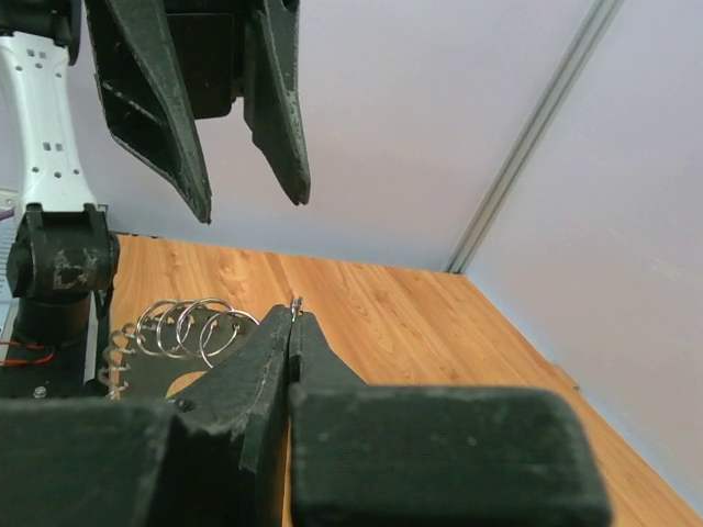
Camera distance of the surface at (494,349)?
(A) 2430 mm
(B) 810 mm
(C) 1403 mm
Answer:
B
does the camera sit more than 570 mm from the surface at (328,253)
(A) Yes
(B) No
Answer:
A
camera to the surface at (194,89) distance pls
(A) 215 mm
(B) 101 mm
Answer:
A
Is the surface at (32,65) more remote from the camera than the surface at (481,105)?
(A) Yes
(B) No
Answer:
B
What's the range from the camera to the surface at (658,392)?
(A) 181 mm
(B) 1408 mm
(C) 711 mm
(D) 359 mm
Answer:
C
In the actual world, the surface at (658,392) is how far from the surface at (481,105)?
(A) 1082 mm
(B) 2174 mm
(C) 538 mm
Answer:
C
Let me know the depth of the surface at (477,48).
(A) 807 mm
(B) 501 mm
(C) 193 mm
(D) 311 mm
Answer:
A
